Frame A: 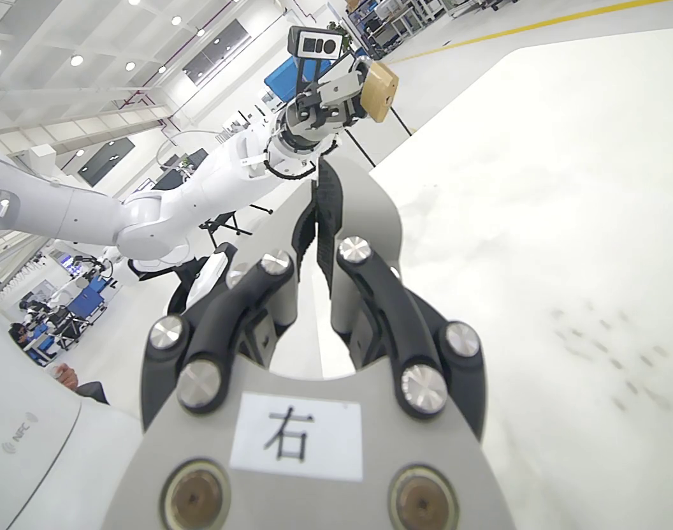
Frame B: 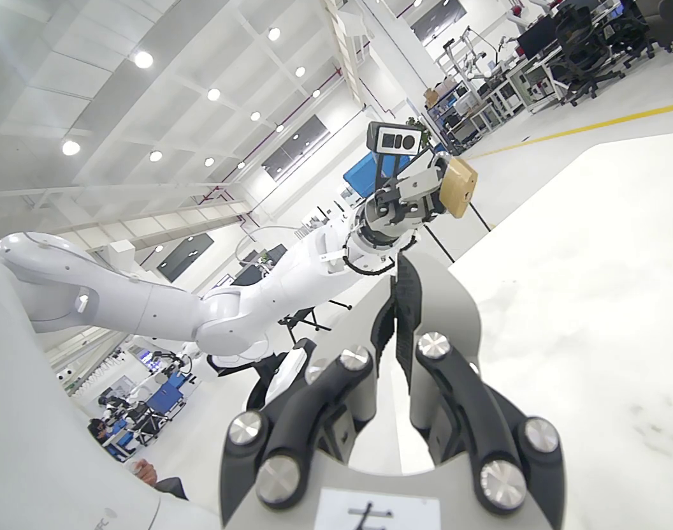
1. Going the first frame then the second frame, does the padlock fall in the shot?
yes
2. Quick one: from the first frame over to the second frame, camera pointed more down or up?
up
